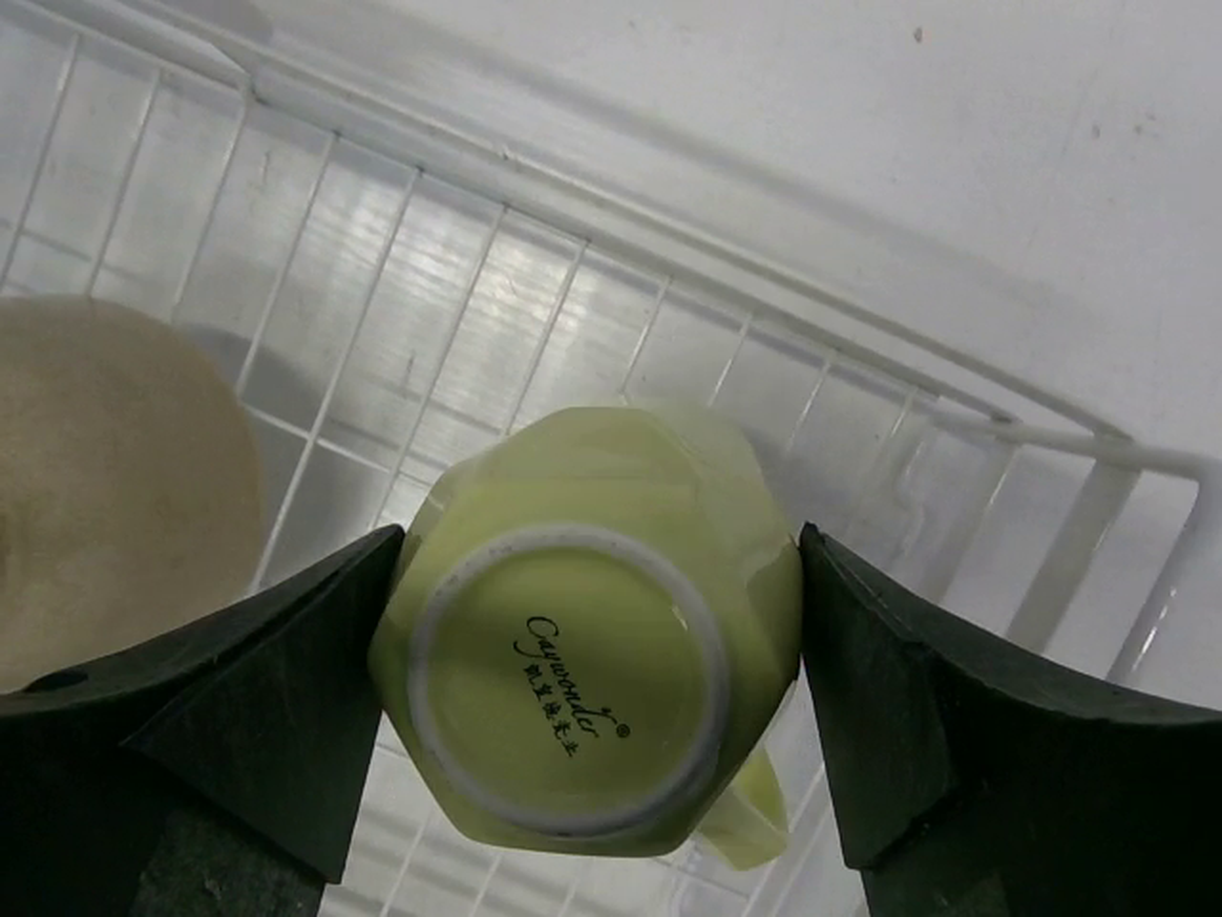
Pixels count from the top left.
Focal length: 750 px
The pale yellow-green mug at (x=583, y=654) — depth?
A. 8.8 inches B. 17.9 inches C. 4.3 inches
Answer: C. 4.3 inches
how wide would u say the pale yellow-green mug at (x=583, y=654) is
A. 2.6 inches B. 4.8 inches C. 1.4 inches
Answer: A. 2.6 inches
